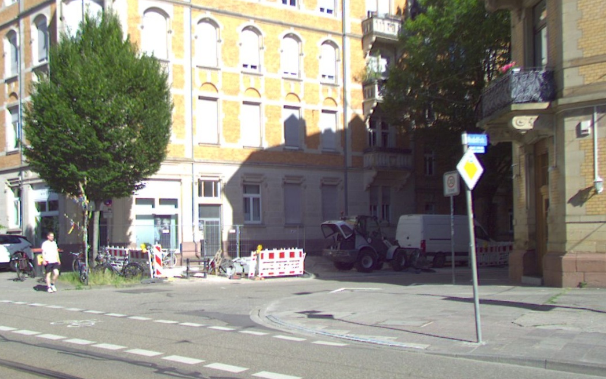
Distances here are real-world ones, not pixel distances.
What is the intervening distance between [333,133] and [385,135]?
172 inches

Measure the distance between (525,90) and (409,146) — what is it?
21.4 metres

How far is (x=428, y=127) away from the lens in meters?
31.2

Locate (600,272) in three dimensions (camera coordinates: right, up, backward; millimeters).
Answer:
(6704, -1876, -14542)

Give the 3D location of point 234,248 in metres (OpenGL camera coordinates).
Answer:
(-3.48, -2.90, -29.25)

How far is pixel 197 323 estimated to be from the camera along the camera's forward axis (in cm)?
991

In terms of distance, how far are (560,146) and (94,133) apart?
13443 millimetres

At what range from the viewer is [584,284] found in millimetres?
14679

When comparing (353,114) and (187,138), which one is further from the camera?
(353,114)

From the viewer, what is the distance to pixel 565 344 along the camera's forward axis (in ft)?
26.0

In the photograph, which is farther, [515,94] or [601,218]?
[515,94]

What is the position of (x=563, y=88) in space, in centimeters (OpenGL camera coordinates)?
(608, 228, -1528)

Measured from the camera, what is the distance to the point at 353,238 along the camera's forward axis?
84.9ft

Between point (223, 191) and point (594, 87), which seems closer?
point (594, 87)

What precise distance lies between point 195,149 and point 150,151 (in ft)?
27.8

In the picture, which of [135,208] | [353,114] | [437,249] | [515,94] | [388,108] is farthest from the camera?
[353,114]

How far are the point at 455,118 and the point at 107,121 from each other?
66.6ft

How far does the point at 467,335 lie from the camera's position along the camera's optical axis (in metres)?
8.67

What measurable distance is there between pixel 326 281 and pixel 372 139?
55.2 feet

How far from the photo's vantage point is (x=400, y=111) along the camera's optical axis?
36.3 metres

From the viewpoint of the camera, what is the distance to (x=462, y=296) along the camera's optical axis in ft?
43.6

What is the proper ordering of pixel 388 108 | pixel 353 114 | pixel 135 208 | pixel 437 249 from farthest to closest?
pixel 353 114, pixel 388 108, pixel 437 249, pixel 135 208

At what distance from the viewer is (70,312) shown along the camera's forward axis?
1110 centimetres
